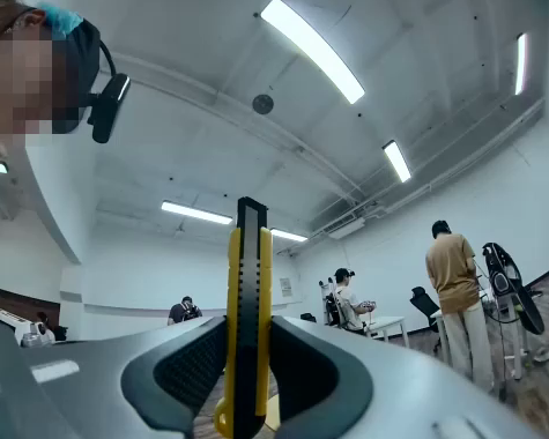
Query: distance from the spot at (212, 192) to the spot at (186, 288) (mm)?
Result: 1914
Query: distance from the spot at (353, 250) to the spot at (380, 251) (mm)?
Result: 668
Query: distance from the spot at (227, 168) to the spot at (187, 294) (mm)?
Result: 2452
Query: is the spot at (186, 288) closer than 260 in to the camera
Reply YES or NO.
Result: YES
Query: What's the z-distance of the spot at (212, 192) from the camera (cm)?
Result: 292.0
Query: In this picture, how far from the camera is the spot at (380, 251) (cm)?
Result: 359.9
